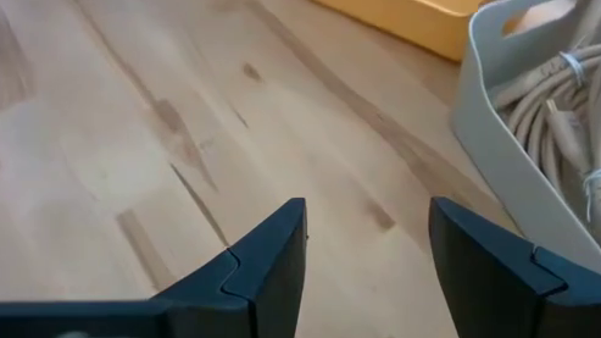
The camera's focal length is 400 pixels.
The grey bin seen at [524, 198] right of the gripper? yes
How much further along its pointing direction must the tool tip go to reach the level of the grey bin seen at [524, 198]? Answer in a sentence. The forward distance from the fingertips along the approach axis to the grey bin seen at [524, 198] is 9.3 centimetres.
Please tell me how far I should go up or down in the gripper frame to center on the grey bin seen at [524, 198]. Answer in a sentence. For the arm to point straight at the grey bin seen at [524, 198], its up/down shift in the gripper's frame is 4.1 centimetres down.
